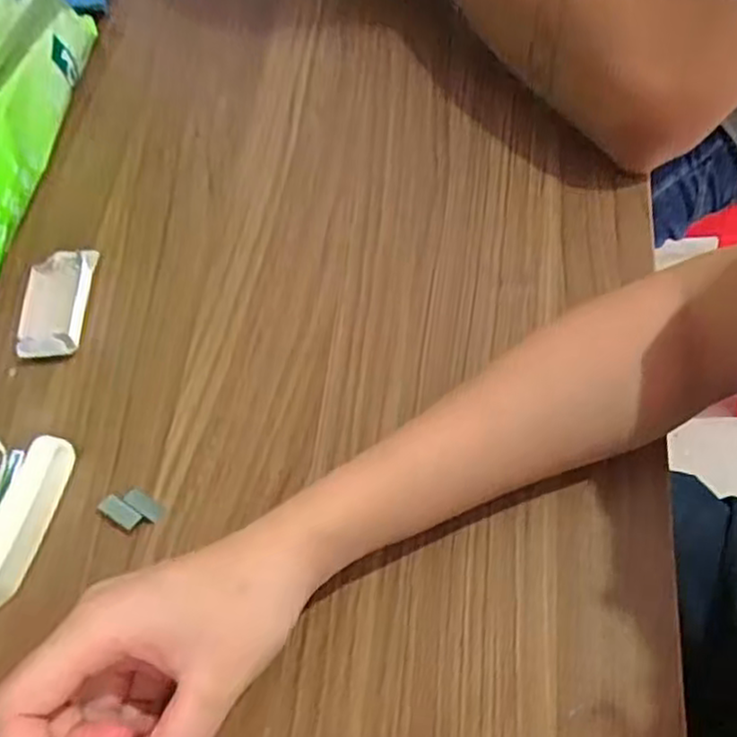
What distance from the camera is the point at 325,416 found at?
0.411 meters

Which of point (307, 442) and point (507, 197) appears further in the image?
point (507, 197)

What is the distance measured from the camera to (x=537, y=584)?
32.7cm

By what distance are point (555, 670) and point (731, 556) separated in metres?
0.259

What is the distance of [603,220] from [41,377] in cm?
33.4

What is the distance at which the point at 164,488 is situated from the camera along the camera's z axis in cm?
40.3

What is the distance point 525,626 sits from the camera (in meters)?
0.317

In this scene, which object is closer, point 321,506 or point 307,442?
point 321,506

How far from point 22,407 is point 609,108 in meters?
0.367

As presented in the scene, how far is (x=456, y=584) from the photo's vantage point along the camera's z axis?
33.7 centimetres

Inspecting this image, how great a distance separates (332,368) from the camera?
427mm

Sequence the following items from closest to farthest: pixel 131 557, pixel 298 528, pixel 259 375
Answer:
pixel 298 528, pixel 131 557, pixel 259 375

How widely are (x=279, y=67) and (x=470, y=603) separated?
38.6 centimetres

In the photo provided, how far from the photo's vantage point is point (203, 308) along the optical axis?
1.530 ft

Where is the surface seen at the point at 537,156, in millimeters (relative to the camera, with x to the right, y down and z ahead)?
(114, -132, 482)

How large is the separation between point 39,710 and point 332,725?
0.111m

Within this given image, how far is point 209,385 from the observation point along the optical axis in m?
0.436

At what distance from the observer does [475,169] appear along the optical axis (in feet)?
1.624

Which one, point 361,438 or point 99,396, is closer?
point 361,438

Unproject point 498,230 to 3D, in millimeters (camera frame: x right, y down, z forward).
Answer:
(85, -81, 458)

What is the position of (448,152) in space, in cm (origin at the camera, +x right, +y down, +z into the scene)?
(6.0, -13.5, 50.5)

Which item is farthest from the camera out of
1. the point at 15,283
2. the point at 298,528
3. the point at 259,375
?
the point at 15,283

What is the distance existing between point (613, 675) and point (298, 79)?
419mm
